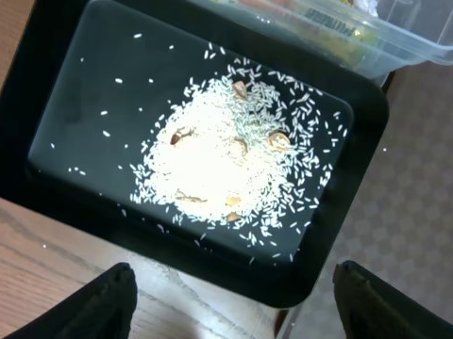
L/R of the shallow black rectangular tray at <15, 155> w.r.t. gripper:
Left
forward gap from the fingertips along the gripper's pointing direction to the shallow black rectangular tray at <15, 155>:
0.159m
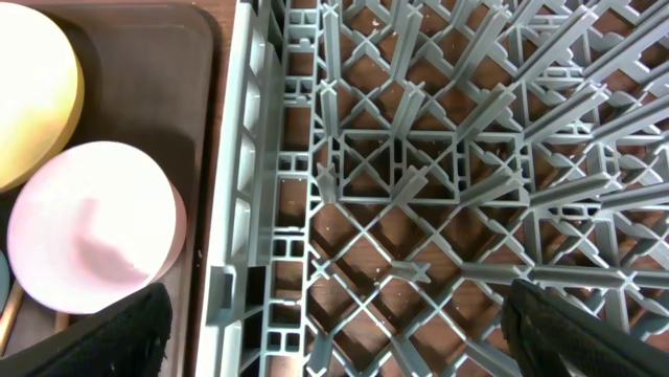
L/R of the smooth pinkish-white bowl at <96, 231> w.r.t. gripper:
Left
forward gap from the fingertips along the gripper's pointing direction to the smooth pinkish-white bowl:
0.162m
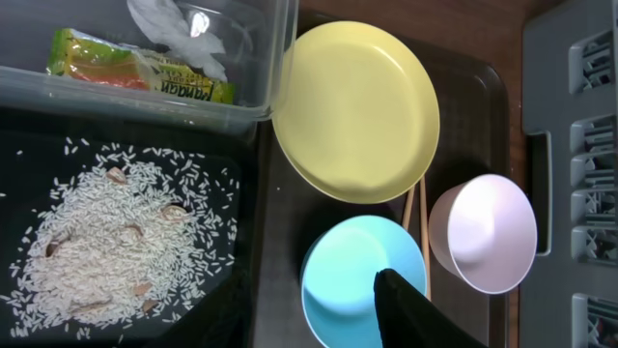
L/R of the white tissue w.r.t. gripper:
Left
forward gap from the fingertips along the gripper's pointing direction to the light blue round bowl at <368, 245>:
0.185m
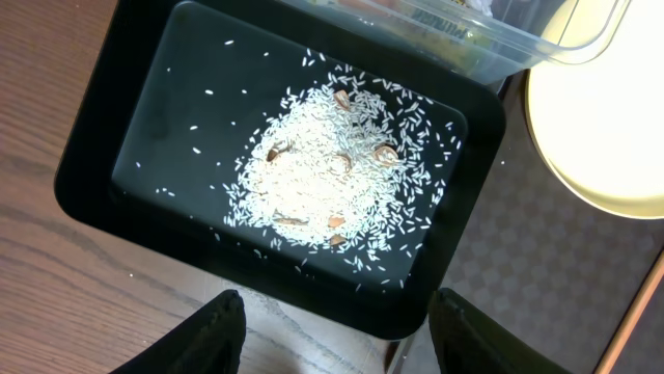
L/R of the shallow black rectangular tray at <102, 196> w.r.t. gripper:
Left
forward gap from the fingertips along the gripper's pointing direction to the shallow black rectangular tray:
0.157m
